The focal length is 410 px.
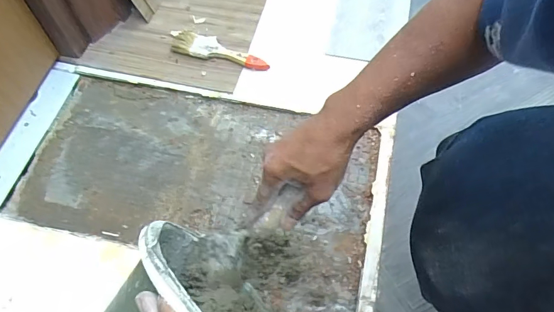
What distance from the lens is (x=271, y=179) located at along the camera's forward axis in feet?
1.42

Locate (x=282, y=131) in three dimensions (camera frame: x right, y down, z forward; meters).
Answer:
(0.011, -0.044, 0.731)

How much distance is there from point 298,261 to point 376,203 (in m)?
0.15

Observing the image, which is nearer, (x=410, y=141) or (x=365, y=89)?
(x=365, y=89)

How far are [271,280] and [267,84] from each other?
359 mm

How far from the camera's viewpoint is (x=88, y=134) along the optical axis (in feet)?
2.40

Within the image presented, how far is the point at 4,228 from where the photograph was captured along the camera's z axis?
0.64 m

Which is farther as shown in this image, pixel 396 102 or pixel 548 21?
pixel 396 102

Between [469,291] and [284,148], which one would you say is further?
[284,148]

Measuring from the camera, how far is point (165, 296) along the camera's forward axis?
11.17 inches

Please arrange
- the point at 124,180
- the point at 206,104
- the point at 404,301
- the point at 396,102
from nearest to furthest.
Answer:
1. the point at 396,102
2. the point at 404,301
3. the point at 124,180
4. the point at 206,104

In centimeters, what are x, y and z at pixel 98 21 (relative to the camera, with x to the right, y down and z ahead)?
(-34.4, -26.0, 79.5)

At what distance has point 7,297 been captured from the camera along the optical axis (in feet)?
1.95

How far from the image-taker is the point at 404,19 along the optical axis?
85.2 cm

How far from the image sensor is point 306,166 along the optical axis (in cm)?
41.7

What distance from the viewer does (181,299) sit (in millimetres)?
282

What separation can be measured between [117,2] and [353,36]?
1.543 feet

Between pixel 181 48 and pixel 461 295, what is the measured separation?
695mm

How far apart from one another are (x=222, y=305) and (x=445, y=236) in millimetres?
296

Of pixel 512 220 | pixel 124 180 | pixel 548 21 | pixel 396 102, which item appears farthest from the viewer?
pixel 124 180

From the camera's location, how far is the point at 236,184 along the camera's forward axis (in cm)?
68.7

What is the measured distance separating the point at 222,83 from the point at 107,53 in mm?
242

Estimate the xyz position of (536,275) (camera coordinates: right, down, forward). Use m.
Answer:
(0.123, 0.056, 0.194)
